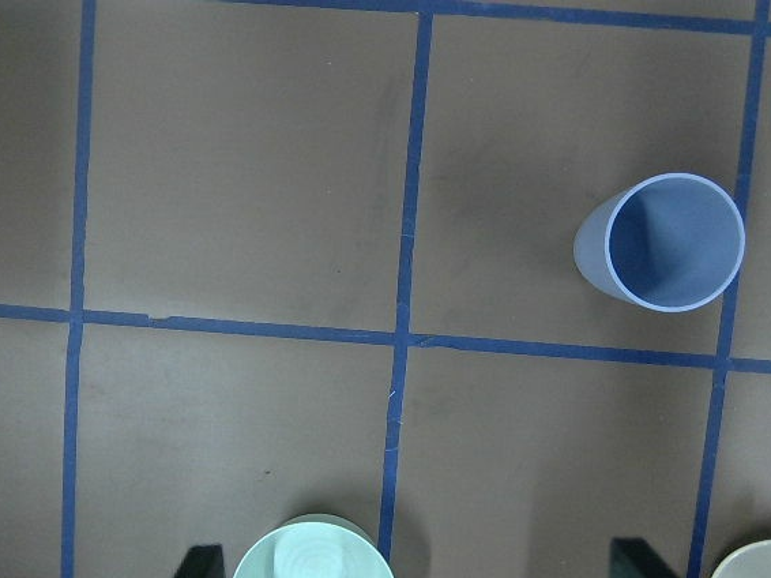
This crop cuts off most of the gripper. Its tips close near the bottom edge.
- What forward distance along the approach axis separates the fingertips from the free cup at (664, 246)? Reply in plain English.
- Counting only the direction the gripper points, the free cup at (664, 246) is ahead of the jaw tips by 287 mm.
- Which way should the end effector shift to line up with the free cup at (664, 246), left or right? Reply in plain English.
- From the hand's current position, the free cup at (664, 246) is to the right.
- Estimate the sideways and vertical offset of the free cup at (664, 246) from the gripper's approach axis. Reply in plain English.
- The sideways and vertical offset from the gripper's axis to the free cup at (664, 246) is 192 mm right and 82 mm up.
